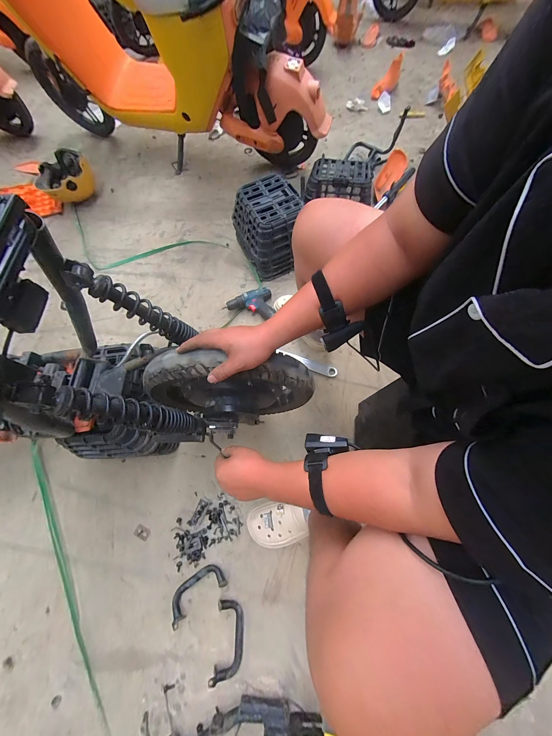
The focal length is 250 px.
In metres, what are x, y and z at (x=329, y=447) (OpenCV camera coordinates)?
(0.086, 0.127, 0.402)

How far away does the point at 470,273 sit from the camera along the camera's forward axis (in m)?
0.231

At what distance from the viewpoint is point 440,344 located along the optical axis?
0.279 m

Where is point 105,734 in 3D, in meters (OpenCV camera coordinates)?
(-0.393, 0.846, 0.580)

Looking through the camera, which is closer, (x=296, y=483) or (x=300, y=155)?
(x=296, y=483)

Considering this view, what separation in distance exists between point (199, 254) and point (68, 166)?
30.40 inches

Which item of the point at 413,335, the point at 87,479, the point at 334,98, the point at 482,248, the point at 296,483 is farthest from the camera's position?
the point at 334,98

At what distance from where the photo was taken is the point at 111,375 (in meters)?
0.576

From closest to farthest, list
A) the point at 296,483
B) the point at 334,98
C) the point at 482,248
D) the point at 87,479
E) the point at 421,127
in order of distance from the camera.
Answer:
the point at 482,248, the point at 296,483, the point at 87,479, the point at 421,127, the point at 334,98

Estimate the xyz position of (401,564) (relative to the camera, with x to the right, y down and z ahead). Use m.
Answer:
(0.133, 0.208, 0.266)

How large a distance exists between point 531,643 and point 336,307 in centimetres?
40.1

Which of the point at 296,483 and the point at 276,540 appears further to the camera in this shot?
the point at 276,540

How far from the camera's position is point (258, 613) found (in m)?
0.637

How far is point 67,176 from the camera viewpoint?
45.06 inches

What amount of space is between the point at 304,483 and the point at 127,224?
1.408 m

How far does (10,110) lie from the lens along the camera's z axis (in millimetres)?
1398

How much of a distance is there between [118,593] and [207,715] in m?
0.347

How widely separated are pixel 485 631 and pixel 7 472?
1205 millimetres

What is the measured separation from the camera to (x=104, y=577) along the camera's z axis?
27.49 inches

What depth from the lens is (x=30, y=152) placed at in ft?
4.934

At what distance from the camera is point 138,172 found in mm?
1348

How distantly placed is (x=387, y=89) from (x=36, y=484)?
2709 millimetres

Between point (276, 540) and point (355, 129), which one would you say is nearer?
point (276, 540)
